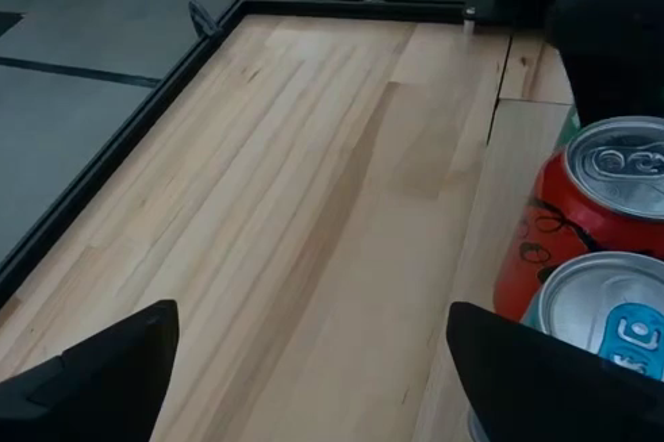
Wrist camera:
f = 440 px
Operator: Compute the distance from the fingertips to the red can seen at [618, 198]. Reply in plain English.
Robot: About 133 mm from the red can seen at [618, 198].
Operator: Compute the distance from the fingertips to the silver-topped can seen at [618, 304]. Reply in plain English.
Robot: About 94 mm from the silver-topped can seen at [618, 304].
